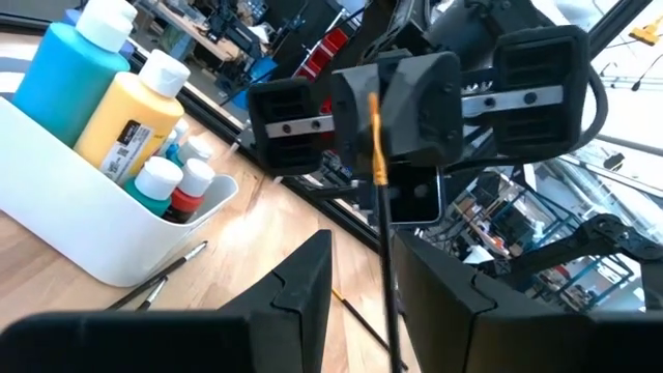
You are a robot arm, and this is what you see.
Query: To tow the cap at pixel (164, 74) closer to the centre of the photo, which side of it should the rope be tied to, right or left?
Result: Right.
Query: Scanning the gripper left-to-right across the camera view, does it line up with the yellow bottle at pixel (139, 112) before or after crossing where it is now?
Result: Before.
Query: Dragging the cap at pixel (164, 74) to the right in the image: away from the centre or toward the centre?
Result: Toward the centre.
